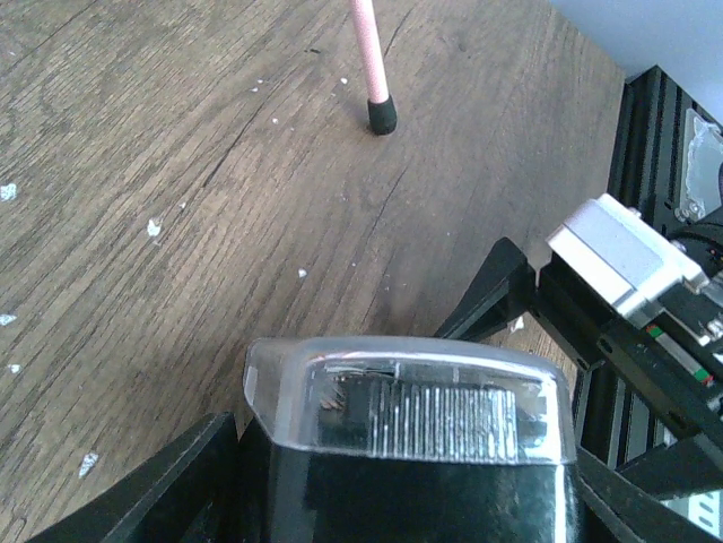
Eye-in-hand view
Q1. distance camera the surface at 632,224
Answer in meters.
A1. About 0.154 m from the camera.

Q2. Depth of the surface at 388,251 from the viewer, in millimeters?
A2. I'd say 300 mm.

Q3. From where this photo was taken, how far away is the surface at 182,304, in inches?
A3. Around 9.2 in.

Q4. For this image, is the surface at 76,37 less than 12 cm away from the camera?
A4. no

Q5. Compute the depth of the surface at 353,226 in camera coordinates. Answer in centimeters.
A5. About 29.4 cm from the camera.

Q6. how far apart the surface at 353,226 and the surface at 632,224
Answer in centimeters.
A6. About 17.4 cm apart.

